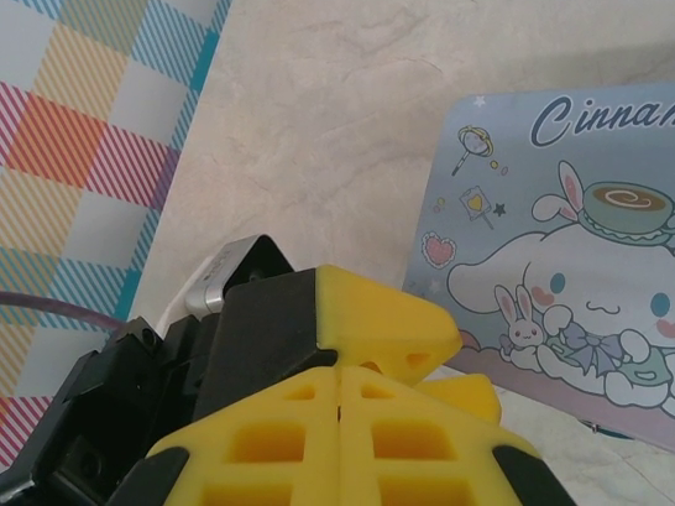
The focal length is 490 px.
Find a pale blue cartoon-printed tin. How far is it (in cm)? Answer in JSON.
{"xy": [596, 271], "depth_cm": 18.2}
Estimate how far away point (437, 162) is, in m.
0.24
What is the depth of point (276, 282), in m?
0.14
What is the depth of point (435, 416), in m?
0.07
